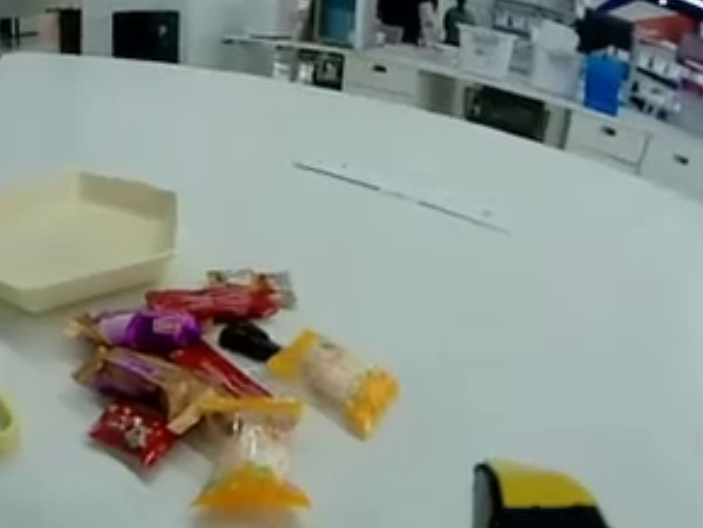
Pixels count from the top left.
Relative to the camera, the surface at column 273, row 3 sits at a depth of 102.9 in.
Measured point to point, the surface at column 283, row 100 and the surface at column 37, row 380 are 35.6 in apart.
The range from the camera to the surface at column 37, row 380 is 9.7 in.
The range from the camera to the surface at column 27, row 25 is 190.3 in.
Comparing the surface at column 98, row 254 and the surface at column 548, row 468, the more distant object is the surface at column 98, row 254.
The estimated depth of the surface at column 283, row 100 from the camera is 41.3 in.
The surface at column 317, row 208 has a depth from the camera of 21.5 in.
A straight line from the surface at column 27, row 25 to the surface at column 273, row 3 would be 170.7 in long.
